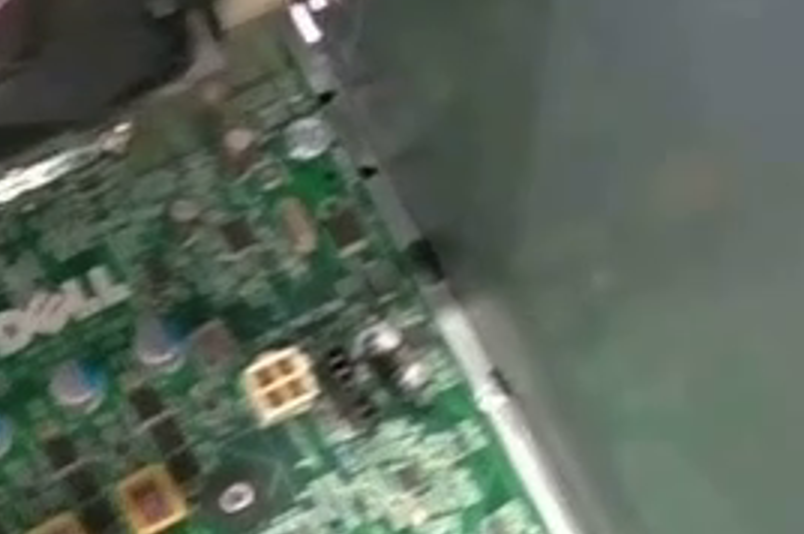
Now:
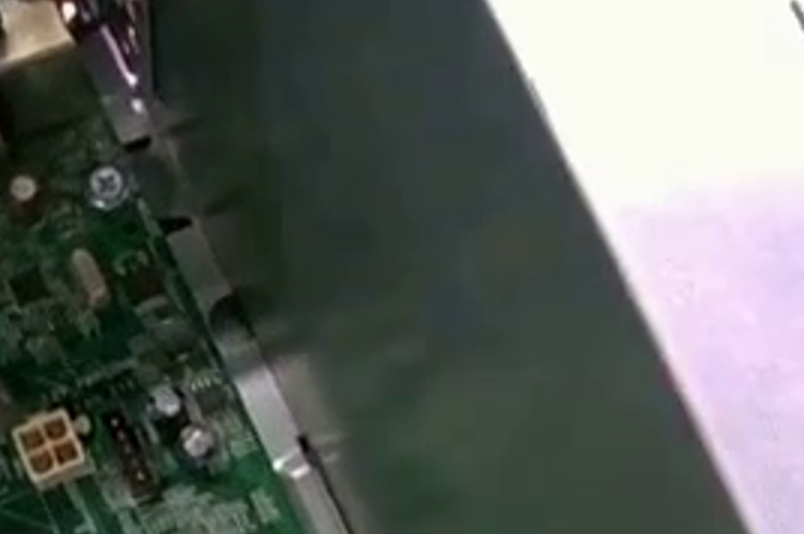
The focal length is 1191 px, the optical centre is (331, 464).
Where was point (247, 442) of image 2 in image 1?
[452, 375]
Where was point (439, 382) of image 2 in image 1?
[750, 281]
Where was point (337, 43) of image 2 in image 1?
out of view
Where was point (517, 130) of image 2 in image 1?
out of view
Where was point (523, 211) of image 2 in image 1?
out of view
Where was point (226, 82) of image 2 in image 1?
[482, 22]
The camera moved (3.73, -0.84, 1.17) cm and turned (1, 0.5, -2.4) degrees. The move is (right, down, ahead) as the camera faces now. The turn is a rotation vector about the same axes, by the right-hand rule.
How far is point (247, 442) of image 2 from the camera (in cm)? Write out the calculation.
In image 1: (452, 375)
Lens distortion: small
Corrected for the turn = (452, 375) rotated by (-1, -0.5, 2.4) degrees = (445, 401)
Disparity in x = 445 - 247 = 198 px
Pixels from centre = 445 - 331 = 114 px
Depth = (focal length · move right - pixels from centre · move ahead) / disparity = (1191 · 3.73 - 114 · 1.17) / 198 = (4442.43 - 133.38) / 198 = 4309.05 / 198 = 21.8 cm
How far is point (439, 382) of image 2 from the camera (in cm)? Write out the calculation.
In image 1: (750, 281)
Lens distortion: small
Corrected for the turn = (750, 281) rotated by (-1, -0.5, 2.4) degrees = (744, 320)
Disparity in x = 744 - 439 = 305 px
Pixels from centre = 744 - 331 = 413 px
Depth = (focal length · move right - pixels from centre · move ahead) / disparity = (1191 · 3.73 - 413 · 1.17) / 305 = (4442.43 - 483.21) / 305 = 3959.22 / 305 = 13.0 cm
